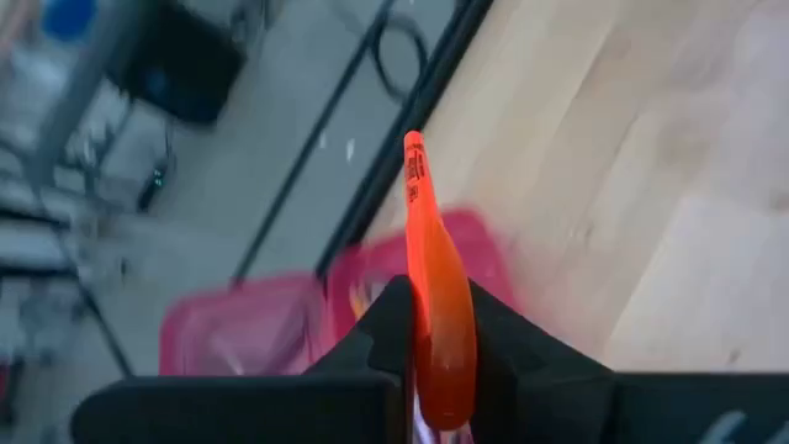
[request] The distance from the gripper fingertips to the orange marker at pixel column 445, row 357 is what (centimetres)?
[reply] 3.4
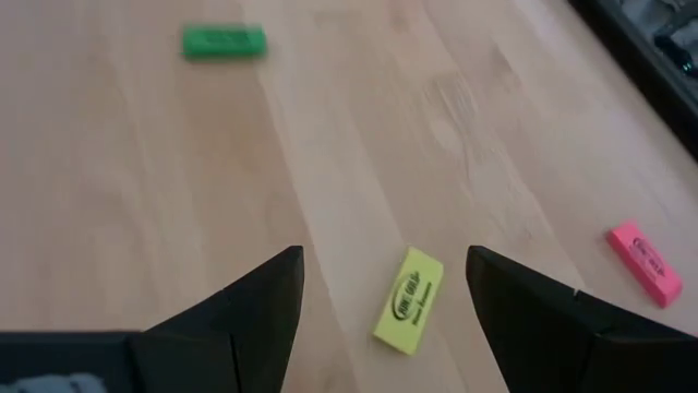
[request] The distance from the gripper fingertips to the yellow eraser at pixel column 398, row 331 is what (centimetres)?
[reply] 6.4
